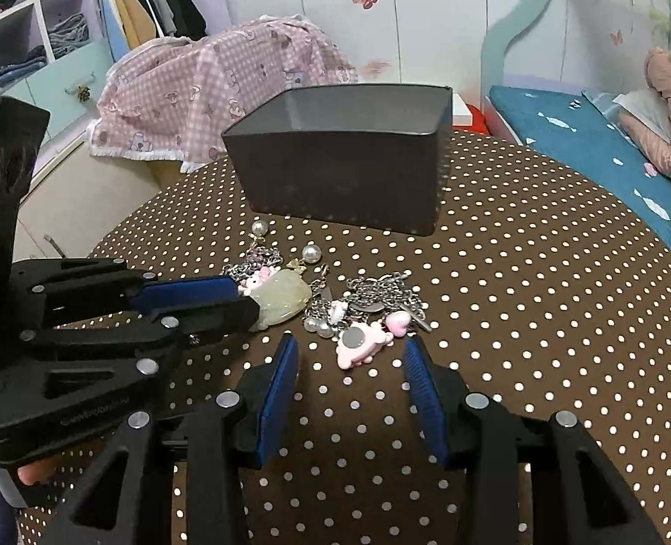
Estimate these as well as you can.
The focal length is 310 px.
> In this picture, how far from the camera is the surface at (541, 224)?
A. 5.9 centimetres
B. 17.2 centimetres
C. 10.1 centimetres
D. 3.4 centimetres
B.
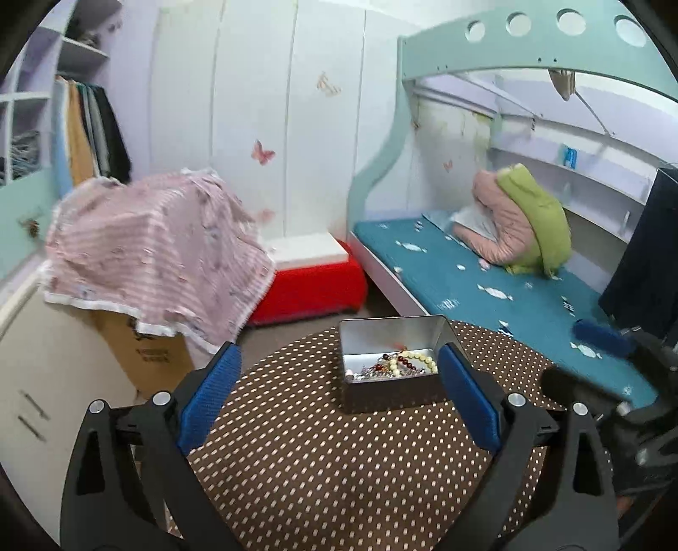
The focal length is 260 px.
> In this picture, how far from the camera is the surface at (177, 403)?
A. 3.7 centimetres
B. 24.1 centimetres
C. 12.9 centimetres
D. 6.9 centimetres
D.
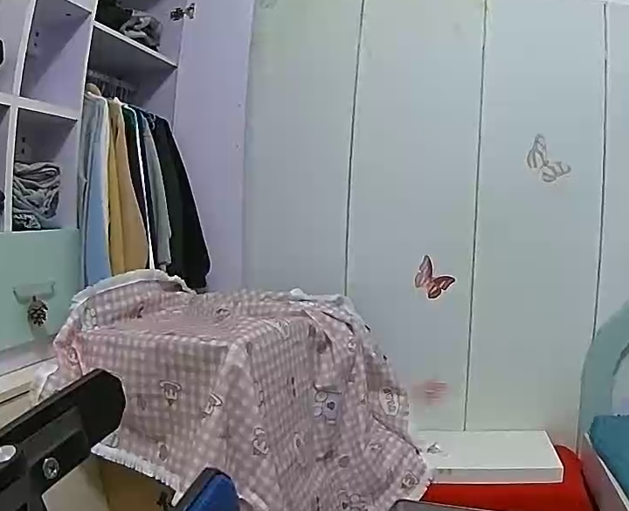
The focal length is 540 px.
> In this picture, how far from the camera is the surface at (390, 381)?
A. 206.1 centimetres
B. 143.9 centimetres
B.
